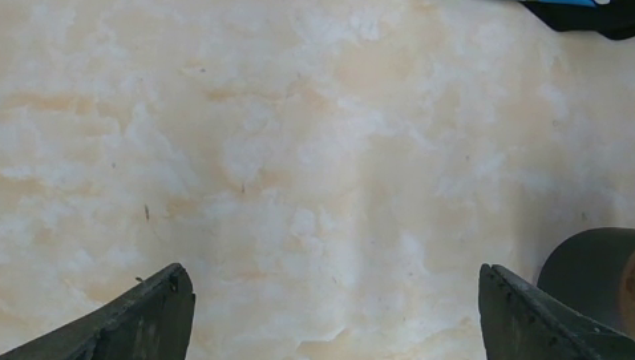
Q1. Please tell me the depth of point x=516, y=19 as seen from the camera.
A1. 37.7 cm.

Q2. Please report the distance between the lens and point x=517, y=339.
A2. 11.5 cm.

Q3. Depth to point x=441, y=275, please.
A3. 33.6 cm.

Q4. Camera-to-point x=377, y=307 range?
A4. 33.0 cm.

Q5. I'd like the distance from the camera to point x=427, y=319.
A5. 33.0 cm.

Q6. distance from point x=516, y=19 to point x=377, y=307?
A6. 20.9 cm.

